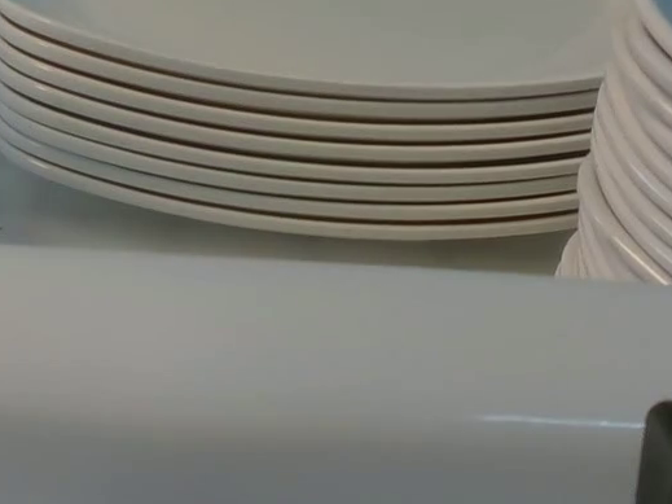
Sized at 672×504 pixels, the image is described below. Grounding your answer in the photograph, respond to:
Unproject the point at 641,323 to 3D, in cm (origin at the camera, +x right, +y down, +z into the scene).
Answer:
(3.7, 0.9, 14.4)

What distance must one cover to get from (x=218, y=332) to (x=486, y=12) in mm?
332

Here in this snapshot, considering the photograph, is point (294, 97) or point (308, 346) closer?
point (308, 346)

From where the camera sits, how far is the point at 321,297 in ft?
0.471

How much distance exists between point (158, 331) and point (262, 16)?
12.14 inches

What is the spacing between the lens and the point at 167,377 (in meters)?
0.133

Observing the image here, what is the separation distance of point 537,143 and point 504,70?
63 mm

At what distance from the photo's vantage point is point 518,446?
131 mm

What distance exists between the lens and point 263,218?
36.4 cm

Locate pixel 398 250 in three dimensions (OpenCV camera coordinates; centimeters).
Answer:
(2.0, 0.0, 38.0)

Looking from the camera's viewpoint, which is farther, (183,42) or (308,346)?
(183,42)

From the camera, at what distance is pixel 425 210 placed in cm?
36.4

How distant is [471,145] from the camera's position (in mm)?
357

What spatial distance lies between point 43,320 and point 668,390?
73 millimetres

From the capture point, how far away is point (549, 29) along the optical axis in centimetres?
43.8

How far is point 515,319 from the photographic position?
0.466 ft

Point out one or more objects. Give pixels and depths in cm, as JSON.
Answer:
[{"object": "white tub", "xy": [118, 380], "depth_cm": 13.3}]
